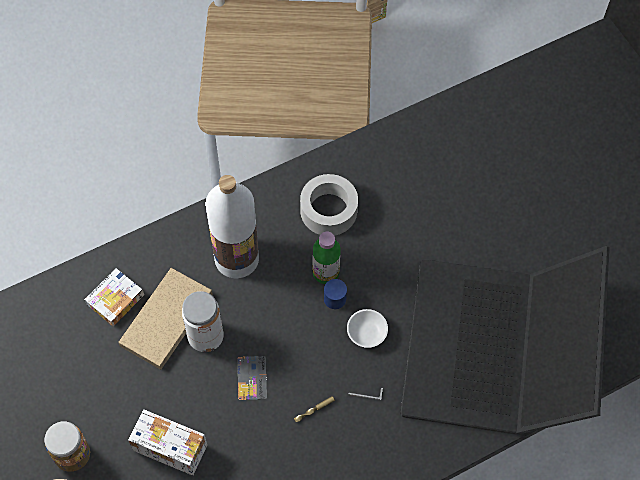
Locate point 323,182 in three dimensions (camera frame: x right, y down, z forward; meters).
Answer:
(0.007, -0.115, 2.406)

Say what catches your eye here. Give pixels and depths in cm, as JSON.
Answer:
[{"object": "box", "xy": [114, 297], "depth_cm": 231.5}]

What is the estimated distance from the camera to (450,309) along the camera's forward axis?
2.326 m

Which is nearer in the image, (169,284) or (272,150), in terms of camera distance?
(169,284)

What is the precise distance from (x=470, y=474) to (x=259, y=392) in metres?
1.057

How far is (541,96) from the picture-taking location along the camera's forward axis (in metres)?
2.557

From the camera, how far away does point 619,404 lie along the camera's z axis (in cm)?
321.7

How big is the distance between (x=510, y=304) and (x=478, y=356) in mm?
128

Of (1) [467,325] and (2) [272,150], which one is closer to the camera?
(1) [467,325]

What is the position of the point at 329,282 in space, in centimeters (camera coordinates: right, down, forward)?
(1.8, 8.2, 231.1)

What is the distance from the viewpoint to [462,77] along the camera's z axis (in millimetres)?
3674

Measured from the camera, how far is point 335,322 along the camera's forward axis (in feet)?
7.627

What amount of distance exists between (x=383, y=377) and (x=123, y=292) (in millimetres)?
526

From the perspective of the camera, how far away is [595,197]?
2451 mm

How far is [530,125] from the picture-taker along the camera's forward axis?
2.525m

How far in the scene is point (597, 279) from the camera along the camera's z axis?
7.189 ft

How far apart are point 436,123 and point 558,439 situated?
42.44 inches

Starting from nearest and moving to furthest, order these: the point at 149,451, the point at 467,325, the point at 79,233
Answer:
the point at 149,451
the point at 467,325
the point at 79,233
